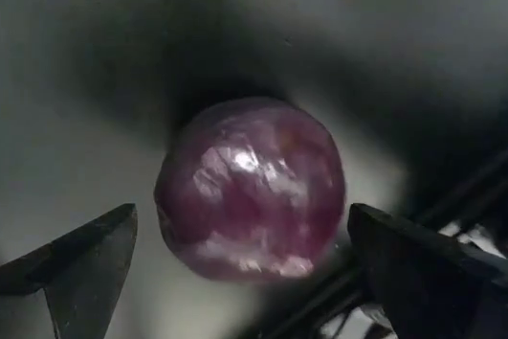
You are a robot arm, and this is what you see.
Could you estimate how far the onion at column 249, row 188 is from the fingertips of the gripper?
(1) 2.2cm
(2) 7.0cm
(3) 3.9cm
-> 1
